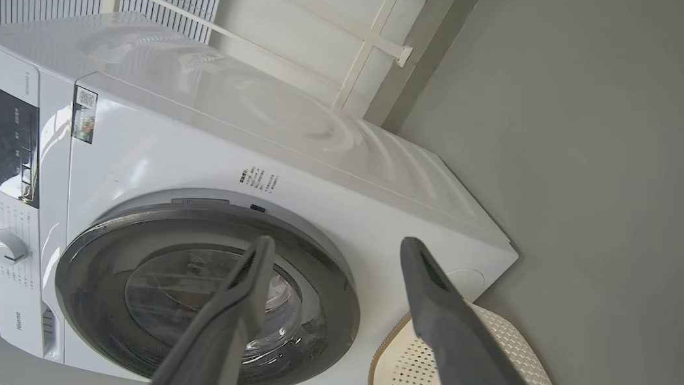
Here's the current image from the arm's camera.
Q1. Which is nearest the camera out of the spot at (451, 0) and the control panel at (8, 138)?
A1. the control panel at (8, 138)

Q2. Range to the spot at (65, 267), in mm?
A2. That's 413 millimetres.

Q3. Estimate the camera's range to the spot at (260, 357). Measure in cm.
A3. Close to 60.1 centimetres.

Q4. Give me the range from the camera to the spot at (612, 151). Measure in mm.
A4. That's 501 millimetres.

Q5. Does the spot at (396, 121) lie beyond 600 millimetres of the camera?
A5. yes

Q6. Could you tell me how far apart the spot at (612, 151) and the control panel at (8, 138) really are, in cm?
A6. The distance is about 84.4 centimetres.

